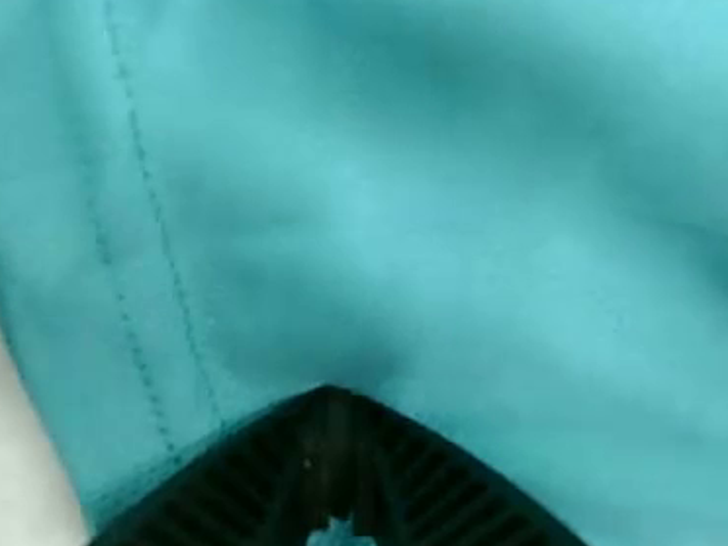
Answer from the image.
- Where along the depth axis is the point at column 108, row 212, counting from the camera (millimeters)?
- 110 millimeters
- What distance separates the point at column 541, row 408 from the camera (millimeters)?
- 122 millimeters
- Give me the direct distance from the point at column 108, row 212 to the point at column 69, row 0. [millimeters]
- 25 millimeters
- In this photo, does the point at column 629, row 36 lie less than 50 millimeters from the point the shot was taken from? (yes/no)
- no
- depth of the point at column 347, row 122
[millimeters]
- 111 millimeters
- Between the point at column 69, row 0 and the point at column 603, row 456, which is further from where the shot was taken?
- the point at column 603, row 456
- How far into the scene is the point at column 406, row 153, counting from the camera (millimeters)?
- 112 millimeters
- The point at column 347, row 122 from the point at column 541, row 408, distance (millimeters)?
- 47 millimeters
